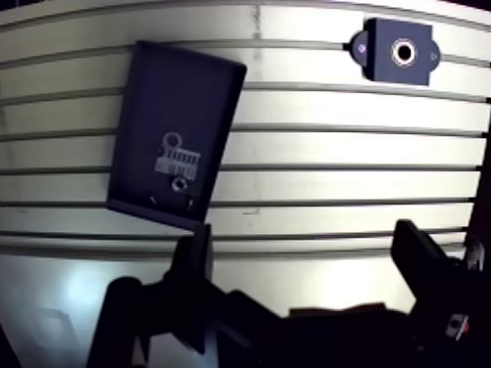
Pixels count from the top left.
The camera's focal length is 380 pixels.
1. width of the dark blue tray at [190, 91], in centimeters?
12.7 centimeters
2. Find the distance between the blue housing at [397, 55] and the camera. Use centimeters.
38.4 centimeters
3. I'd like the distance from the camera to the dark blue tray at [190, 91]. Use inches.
16.6 inches
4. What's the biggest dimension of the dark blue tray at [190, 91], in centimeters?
20.9 centimeters
